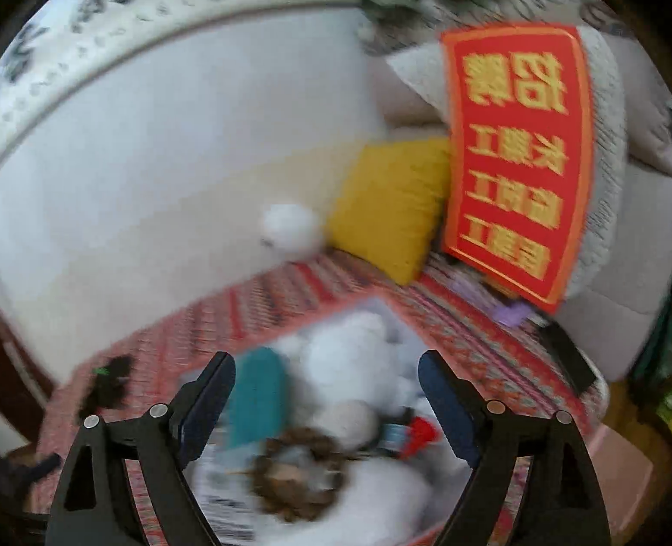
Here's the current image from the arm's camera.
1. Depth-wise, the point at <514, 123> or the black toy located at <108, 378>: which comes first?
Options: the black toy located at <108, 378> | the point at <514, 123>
the point at <514, 123>
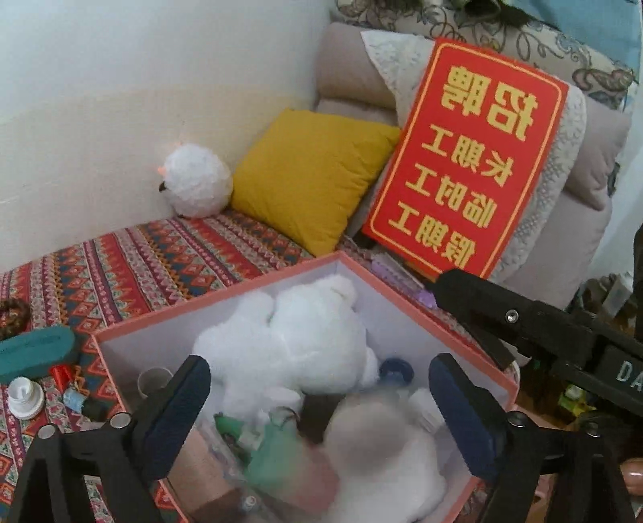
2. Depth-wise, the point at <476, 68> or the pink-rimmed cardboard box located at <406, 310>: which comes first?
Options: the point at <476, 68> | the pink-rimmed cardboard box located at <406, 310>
the pink-rimmed cardboard box located at <406, 310>
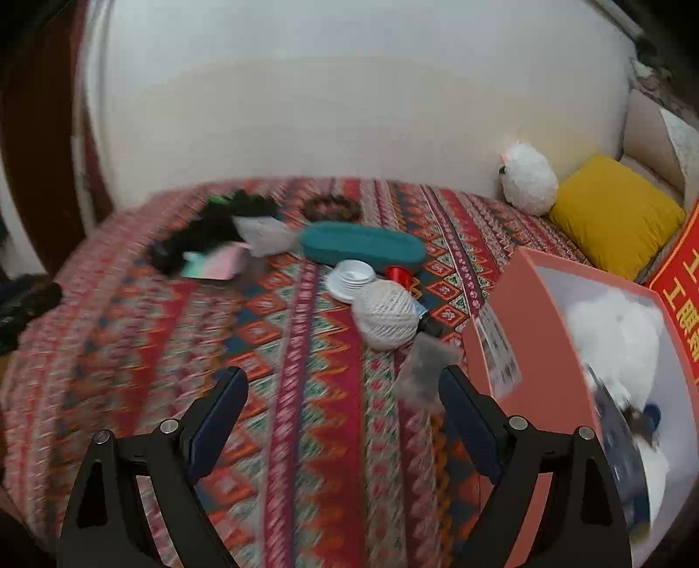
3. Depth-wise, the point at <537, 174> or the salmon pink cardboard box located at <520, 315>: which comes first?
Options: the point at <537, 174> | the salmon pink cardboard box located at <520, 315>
the salmon pink cardboard box located at <520, 315>
